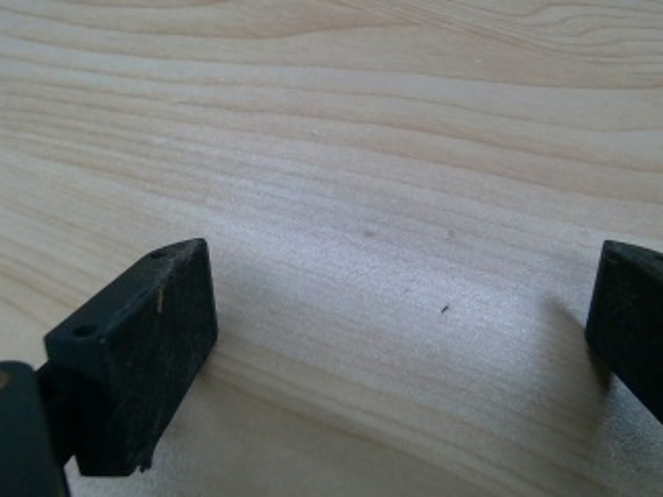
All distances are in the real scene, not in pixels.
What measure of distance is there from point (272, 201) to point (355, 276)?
0.030 metres

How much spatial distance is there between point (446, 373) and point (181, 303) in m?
0.055

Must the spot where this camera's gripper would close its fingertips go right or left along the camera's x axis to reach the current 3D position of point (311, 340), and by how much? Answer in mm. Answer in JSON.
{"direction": "left", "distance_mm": 21}

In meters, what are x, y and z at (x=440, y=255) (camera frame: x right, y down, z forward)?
(0.026, 0.002, 0.106)

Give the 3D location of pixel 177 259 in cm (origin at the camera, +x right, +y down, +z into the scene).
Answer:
(-2.6, 0.2, 7.9)

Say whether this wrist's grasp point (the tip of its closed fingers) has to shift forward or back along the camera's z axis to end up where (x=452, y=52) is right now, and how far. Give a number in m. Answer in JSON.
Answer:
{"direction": "forward", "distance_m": 0.025}

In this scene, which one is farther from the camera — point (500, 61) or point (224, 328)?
point (500, 61)

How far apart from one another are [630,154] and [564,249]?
3.8 centimetres

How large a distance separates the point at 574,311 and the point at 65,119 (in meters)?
0.144

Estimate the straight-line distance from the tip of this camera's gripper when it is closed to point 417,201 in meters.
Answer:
0.019

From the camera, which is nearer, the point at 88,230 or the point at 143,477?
the point at 143,477

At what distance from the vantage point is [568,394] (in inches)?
3.54

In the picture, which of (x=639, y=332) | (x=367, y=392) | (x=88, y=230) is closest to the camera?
(x=639, y=332)

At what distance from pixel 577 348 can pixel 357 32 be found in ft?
0.370

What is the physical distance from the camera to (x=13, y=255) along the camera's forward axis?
0.373 feet

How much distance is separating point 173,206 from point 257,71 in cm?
5.0

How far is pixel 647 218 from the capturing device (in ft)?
0.350

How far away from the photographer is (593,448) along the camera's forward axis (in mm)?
85

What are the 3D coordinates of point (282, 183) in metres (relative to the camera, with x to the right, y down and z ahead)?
(-0.012, -0.017, 0.118)

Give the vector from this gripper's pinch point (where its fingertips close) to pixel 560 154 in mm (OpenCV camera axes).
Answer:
(45, -32, 6)

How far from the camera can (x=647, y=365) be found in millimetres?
70

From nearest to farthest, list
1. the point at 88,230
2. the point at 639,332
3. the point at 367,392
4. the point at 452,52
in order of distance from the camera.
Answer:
the point at 639,332 < the point at 367,392 < the point at 88,230 < the point at 452,52

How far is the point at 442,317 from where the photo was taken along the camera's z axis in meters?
0.099

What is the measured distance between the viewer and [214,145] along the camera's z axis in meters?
0.125

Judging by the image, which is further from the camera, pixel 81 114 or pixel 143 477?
pixel 81 114

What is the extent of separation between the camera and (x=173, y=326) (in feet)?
0.245

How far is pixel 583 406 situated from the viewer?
8.9cm
